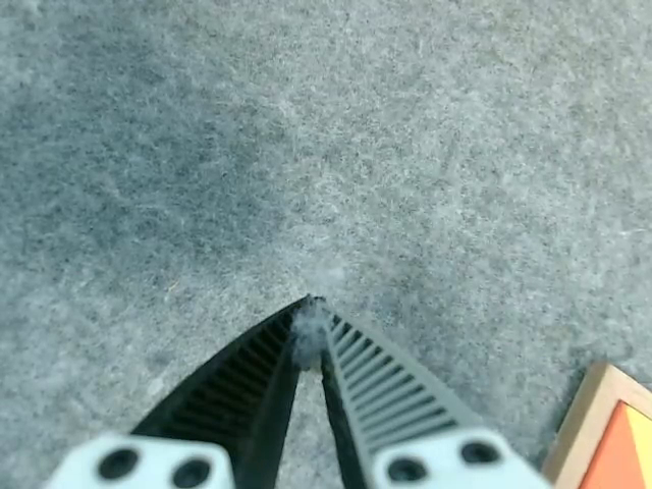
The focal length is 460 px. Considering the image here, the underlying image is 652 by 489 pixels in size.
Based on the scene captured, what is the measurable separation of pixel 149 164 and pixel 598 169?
184mm

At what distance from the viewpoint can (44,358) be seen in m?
0.144

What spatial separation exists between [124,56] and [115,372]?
0.108 meters

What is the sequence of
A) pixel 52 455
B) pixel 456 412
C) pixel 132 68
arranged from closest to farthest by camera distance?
pixel 456 412 < pixel 52 455 < pixel 132 68

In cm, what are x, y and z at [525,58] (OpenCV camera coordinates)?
(8.6, -8.0, 20.0)

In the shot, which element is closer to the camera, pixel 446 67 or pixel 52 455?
pixel 52 455

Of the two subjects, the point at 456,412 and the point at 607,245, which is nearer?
the point at 456,412

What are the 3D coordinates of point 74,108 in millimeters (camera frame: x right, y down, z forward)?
(-85, -46, 156)

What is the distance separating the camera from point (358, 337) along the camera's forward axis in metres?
0.115

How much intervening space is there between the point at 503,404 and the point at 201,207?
13.4 cm

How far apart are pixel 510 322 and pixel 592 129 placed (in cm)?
9.4

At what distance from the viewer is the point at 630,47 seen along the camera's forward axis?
0.703ft

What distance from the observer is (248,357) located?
106 mm

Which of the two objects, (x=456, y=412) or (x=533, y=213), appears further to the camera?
(x=533, y=213)

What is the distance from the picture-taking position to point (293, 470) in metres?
0.155

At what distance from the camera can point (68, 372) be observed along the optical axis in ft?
0.474

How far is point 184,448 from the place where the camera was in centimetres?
7.5

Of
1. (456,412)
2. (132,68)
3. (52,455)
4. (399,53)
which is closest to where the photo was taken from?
(456,412)

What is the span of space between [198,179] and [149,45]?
52 mm

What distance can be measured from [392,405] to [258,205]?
0.317 ft

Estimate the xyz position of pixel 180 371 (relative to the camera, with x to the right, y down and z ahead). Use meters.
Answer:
(-0.047, 0.042, 0.152)

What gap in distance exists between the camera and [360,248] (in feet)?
0.564

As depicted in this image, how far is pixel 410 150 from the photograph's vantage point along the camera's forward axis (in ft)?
0.597
